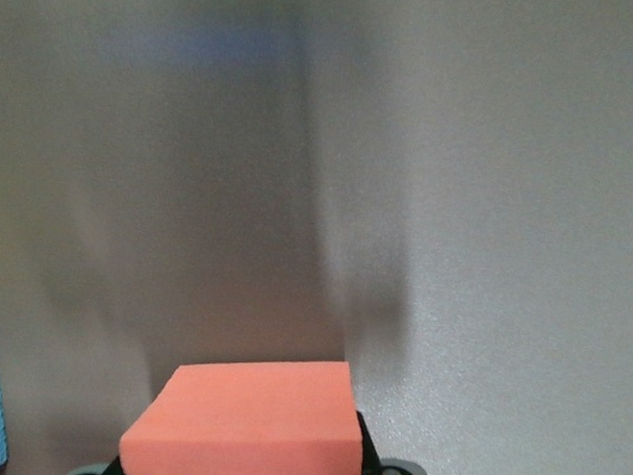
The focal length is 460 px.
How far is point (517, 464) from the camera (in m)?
0.174
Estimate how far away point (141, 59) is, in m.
0.166
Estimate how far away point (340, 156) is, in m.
0.165
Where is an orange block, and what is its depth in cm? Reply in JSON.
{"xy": [242, 456], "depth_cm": 11.1}
